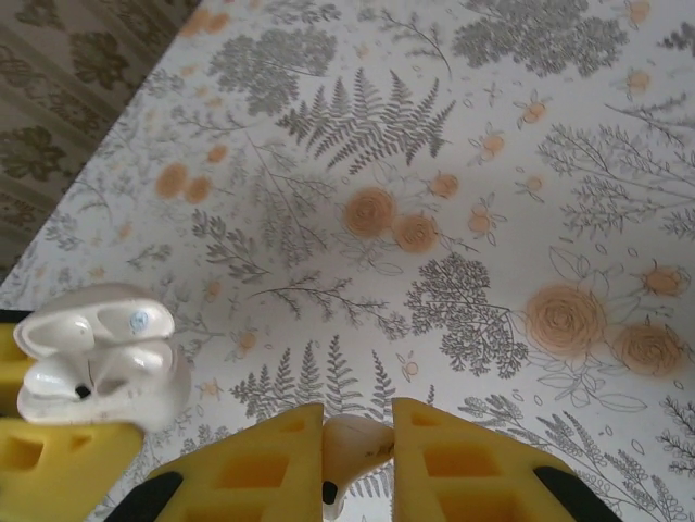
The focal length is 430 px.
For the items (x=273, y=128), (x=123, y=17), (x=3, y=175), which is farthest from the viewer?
(x=123, y=17)

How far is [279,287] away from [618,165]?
238 mm

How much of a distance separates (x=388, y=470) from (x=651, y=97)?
279mm

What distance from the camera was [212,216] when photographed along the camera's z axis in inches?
14.67

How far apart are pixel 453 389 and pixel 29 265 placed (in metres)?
0.463

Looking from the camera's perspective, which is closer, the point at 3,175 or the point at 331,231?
the point at 331,231

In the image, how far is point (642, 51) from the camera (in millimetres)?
274

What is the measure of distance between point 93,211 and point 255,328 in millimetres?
260

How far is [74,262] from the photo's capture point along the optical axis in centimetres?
42.6

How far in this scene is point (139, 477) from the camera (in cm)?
30.8

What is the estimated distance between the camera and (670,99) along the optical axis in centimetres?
25.7

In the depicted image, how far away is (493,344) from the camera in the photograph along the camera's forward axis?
24.8cm

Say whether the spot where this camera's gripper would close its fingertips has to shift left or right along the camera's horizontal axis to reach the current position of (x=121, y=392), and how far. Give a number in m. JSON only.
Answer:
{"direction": "left", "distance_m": 0.071}

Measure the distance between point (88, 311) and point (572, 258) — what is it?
0.794 ft

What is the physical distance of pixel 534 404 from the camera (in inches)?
9.01

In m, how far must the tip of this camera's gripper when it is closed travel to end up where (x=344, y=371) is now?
0.187

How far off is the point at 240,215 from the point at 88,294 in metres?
0.232

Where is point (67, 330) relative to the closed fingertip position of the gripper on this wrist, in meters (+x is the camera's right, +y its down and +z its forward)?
(-0.090, -0.014, 0.039)

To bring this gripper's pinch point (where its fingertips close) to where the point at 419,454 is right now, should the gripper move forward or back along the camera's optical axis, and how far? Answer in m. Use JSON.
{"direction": "back", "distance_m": 0.025}

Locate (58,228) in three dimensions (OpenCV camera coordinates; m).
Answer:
(-0.319, -0.035, 0.458)

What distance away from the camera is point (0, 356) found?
0.138 meters

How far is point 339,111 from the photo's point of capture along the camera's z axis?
35.8cm

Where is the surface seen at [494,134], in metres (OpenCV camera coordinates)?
(0.100, -0.088, 0.295)

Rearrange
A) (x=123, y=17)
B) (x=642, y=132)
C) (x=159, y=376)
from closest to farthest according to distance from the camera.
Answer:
(x=159, y=376) → (x=642, y=132) → (x=123, y=17)

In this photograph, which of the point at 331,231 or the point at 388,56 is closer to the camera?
the point at 331,231

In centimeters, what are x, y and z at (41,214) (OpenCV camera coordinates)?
(-39.5, -5.9, 53.7)

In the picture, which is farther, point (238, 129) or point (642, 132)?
point (238, 129)
